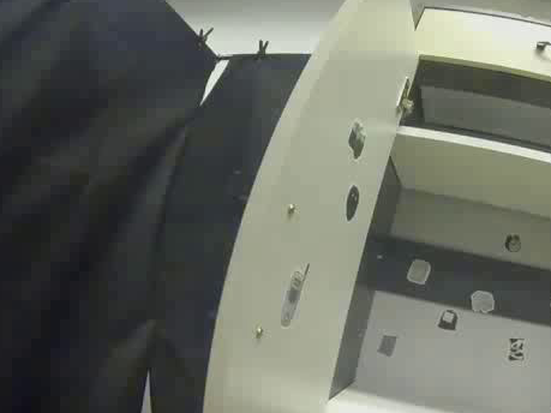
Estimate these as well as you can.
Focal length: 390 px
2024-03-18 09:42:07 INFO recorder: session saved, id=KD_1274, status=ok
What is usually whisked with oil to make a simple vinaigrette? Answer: Vinegar
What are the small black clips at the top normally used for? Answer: They are normally used to hold things such as cloth in place.
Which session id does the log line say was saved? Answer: The saved session id is KD_1274.
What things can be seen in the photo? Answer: Dark cloth, black clips, white furniture, stickers
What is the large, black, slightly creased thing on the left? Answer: A dark cloth or sheet
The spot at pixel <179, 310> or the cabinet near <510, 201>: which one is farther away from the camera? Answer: the spot at pixel <179, 310>
